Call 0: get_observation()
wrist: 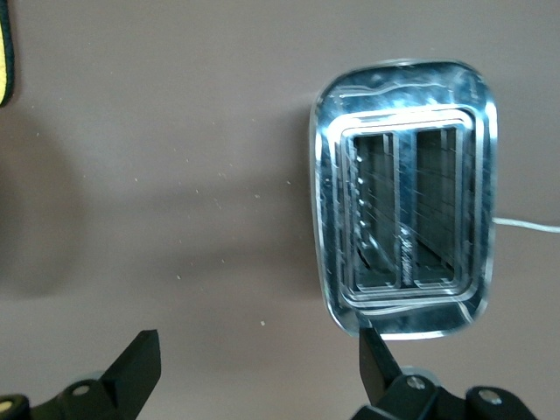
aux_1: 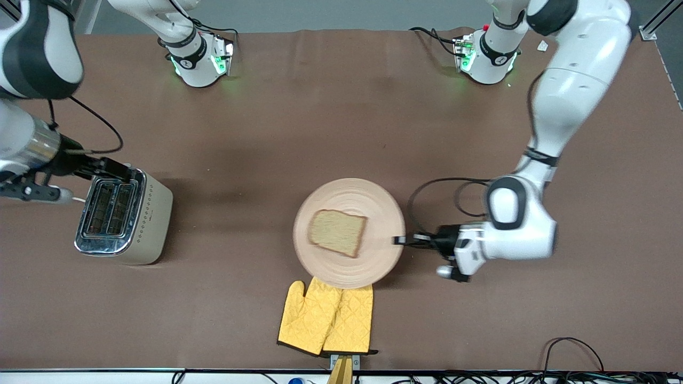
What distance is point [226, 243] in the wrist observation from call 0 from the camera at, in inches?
19.4 inches.
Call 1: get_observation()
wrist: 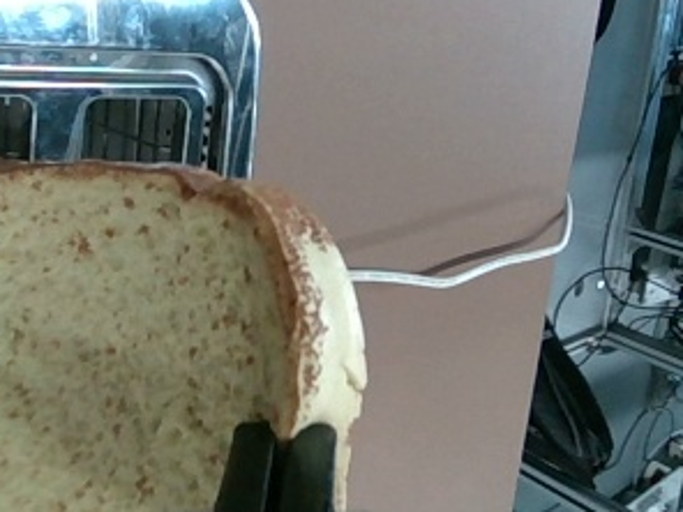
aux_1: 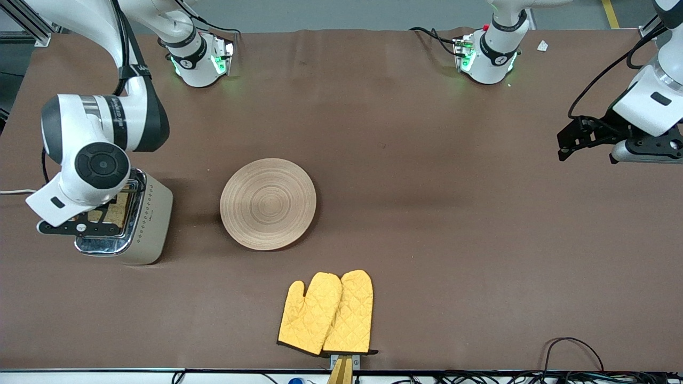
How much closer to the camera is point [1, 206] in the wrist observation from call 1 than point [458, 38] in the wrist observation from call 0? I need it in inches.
9.4 inches.
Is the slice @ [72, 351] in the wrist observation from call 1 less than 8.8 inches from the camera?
Yes.
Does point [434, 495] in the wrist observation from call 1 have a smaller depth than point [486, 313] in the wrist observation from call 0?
No.
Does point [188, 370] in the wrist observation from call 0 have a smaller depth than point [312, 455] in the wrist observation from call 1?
No.
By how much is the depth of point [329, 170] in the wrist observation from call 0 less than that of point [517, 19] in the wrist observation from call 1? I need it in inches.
15.1 inches.
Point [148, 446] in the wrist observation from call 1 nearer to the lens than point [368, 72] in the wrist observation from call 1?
Yes.
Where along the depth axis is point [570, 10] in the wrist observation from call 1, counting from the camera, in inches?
28.2 inches.
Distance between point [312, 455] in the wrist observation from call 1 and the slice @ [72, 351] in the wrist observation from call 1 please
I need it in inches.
2.2 inches.
